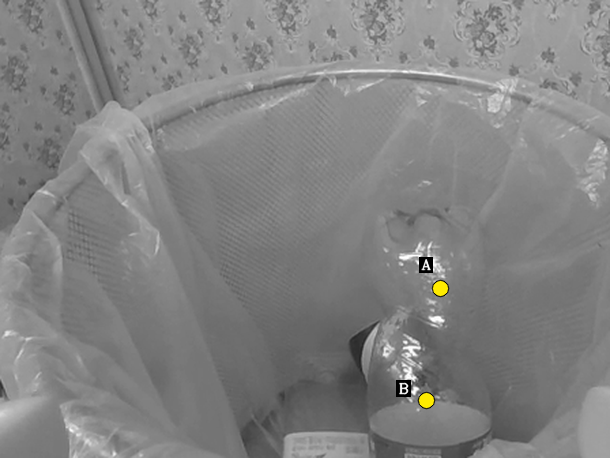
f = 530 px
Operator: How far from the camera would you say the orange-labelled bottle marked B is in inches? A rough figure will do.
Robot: 14 in
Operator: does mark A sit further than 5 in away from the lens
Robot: yes
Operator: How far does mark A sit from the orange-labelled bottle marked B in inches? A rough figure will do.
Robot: 3 in
